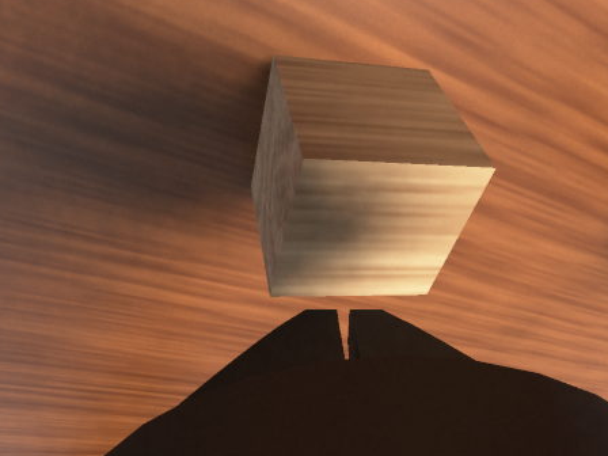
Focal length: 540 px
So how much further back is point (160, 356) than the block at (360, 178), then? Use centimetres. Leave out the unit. 11.3
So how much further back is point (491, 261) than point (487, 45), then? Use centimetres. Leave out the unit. 7.2
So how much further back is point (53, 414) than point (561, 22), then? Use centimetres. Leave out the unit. 9.6
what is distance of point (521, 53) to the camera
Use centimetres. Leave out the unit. 15.8
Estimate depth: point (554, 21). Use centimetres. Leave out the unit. 15.3
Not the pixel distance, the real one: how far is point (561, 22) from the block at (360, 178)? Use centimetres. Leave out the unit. 8.3
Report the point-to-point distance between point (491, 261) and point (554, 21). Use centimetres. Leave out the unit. 10.3
